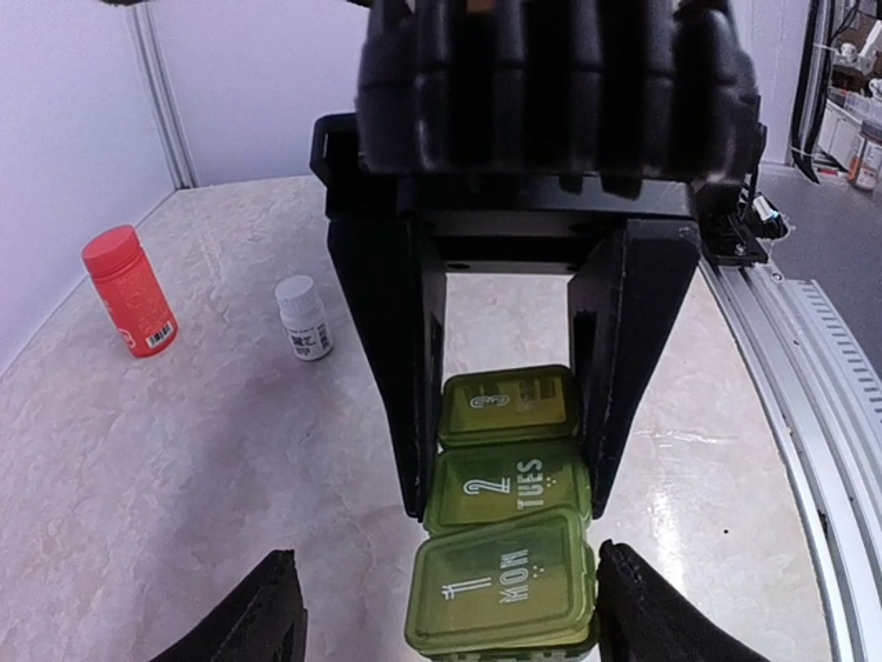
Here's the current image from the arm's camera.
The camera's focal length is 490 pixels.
**Question:** Would a gripper entering from the right border of the photo reach the red bottle seen at <115, 258> sooner than one entering from the left border?
**Answer:** no

**Question:** Coming at the small white bottle seen at <301, 309> from the side opposite the red bottle seen at <115, 258>: is that the left or right in the camera image?
**Answer:** right

